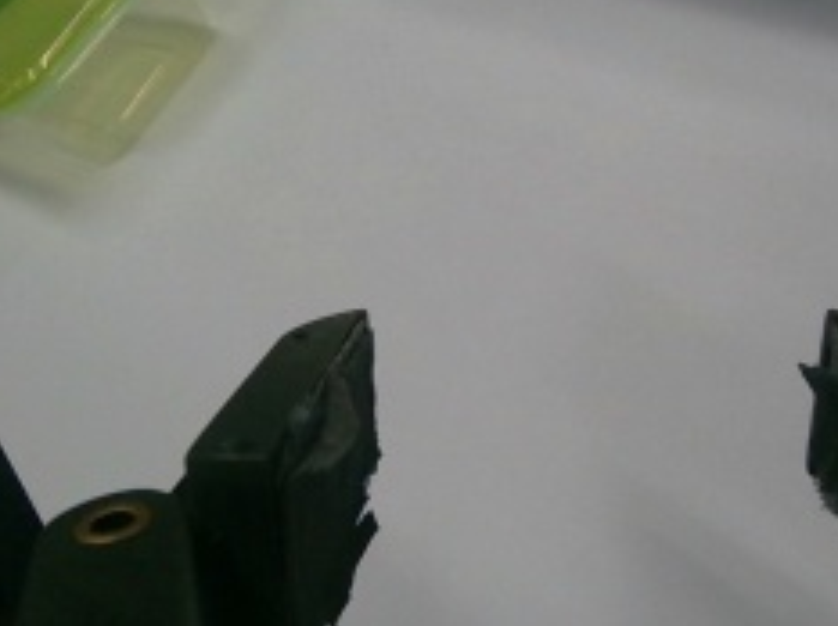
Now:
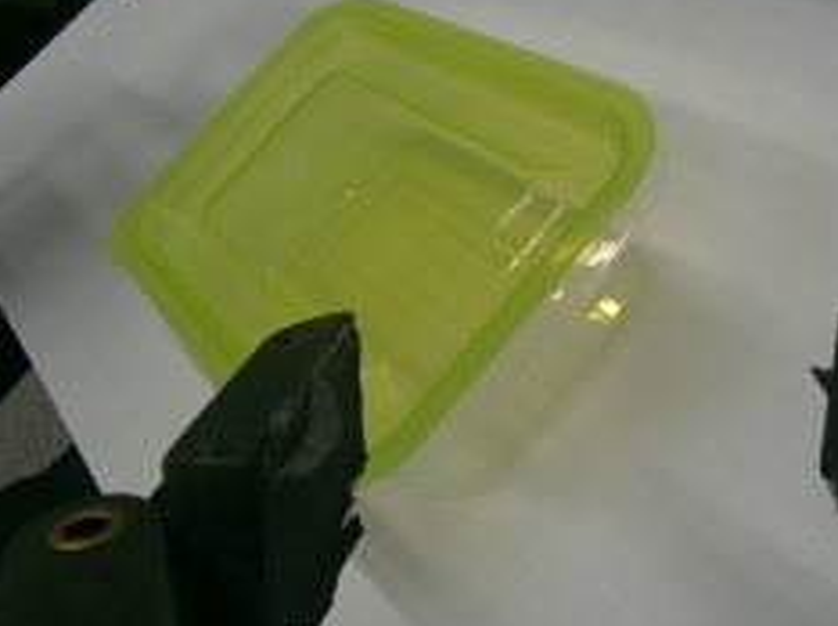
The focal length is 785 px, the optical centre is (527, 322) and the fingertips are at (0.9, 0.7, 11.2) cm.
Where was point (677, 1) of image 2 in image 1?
[621, 18]
